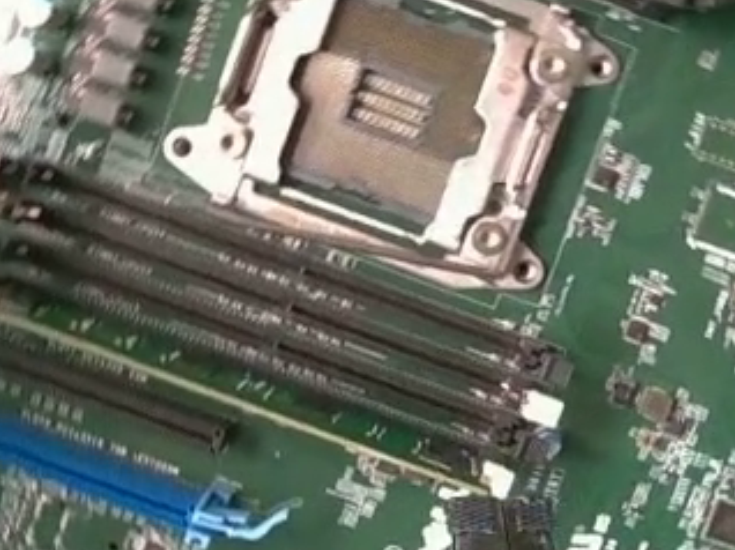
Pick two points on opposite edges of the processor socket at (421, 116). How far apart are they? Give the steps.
Real size ≈ 8.4 cm
Edge pixels: (231, 49), (545, 161)
Size in the image = sqrt((545 - 231)^2 + (161 - 49)^2) = 333 px
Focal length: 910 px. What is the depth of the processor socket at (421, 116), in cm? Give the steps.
Distance from the camera = focal length * real size / size in the image = 910 * 8.4 / 333 = 23.0 cm
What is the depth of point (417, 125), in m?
0.23
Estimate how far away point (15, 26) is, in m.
0.24
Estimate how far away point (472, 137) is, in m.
0.23
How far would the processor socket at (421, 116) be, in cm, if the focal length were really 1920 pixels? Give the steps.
Distance from the camera = focal length * real size / size in the image = 1920 * 8.4 / 333 = 48.4 cm
